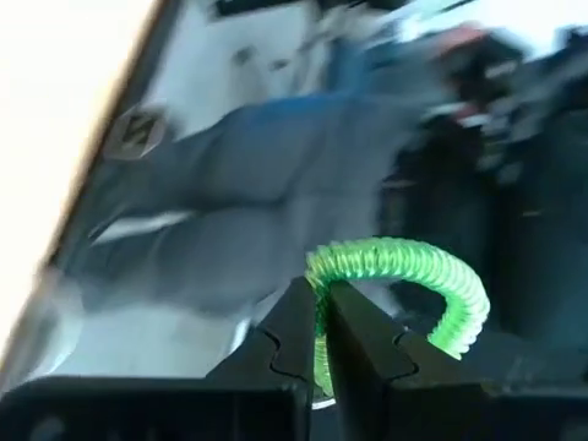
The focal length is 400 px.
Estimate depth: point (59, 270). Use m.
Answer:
approx. 0.303 meters
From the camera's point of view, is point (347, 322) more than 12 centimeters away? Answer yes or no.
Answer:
no
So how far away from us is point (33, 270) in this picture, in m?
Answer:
approx. 0.285 meters
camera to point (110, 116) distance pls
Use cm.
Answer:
approx. 33.5 centimeters
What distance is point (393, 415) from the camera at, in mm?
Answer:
approx. 53 millimeters
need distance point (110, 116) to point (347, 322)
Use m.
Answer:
approx. 0.329 meters
